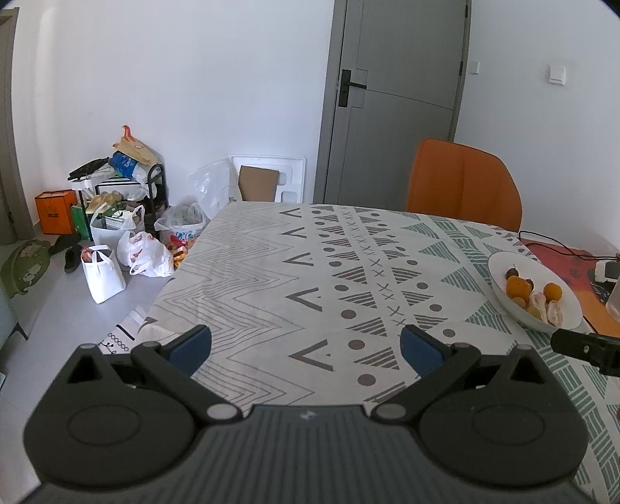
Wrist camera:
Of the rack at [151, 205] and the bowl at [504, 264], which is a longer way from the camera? The rack
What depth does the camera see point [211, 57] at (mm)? Approximately 1328 mm
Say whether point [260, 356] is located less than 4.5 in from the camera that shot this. No
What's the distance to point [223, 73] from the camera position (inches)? Approximately 55 in
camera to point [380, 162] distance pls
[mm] Approximately 1730 mm
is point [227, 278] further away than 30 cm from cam Yes
